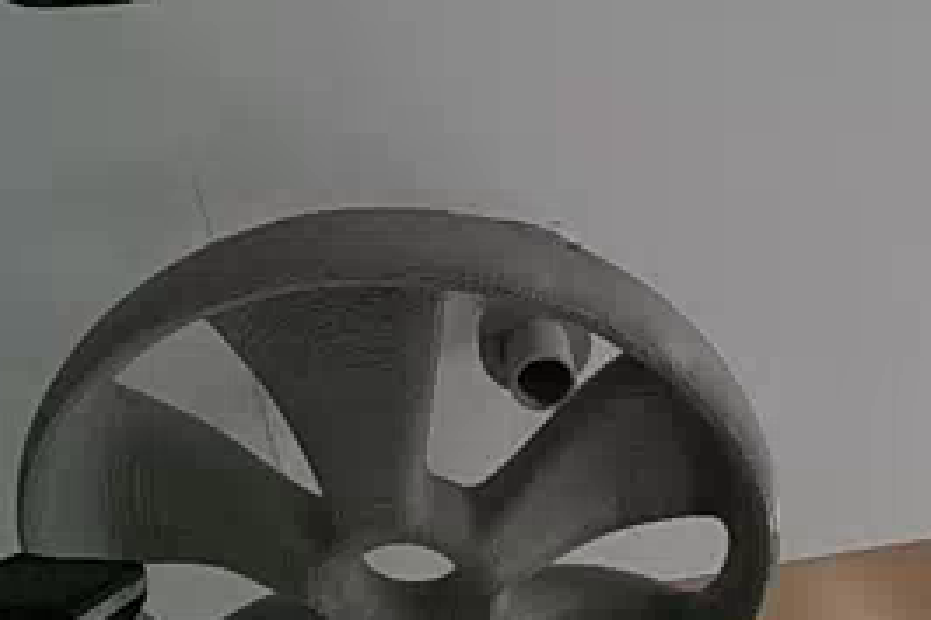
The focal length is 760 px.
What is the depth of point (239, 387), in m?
0.53
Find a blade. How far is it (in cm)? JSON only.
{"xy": [155, 492], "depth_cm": 29.2}
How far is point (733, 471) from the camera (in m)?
0.27
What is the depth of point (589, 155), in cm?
48.9
